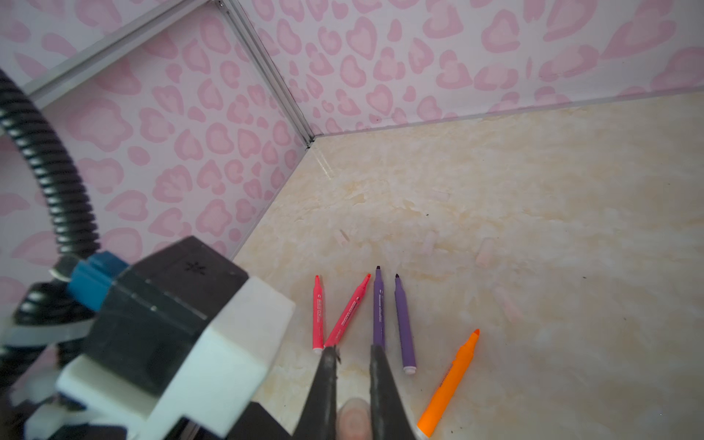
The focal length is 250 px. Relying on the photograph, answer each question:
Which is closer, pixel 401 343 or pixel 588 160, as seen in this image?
pixel 401 343

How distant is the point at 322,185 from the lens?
1.997ft

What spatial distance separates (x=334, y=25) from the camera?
0.54m

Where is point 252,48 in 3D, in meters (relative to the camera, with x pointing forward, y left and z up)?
(0.641, 0.253, 0.420)

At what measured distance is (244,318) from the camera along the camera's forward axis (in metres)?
0.07

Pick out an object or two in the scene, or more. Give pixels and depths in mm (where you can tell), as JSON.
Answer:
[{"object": "spare orange pen", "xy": [451, 381], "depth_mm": 269}, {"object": "loose caps", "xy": [485, 251], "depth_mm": 339}, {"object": "clear cap", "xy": [352, 419]}]

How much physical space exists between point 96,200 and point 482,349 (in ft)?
2.21

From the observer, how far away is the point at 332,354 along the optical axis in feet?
0.29

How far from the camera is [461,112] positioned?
0.55 m

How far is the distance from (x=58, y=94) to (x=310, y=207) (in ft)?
1.44

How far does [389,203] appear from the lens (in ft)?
1.56

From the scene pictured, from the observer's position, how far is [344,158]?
0.64m

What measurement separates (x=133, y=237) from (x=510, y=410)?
2.225 ft

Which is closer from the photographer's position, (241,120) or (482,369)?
(482,369)

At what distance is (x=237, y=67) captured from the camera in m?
0.64

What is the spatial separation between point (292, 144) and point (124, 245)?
0.49 meters

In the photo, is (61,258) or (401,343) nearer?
(61,258)

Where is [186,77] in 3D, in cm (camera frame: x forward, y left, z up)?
(55.0, 36.5, 30.0)
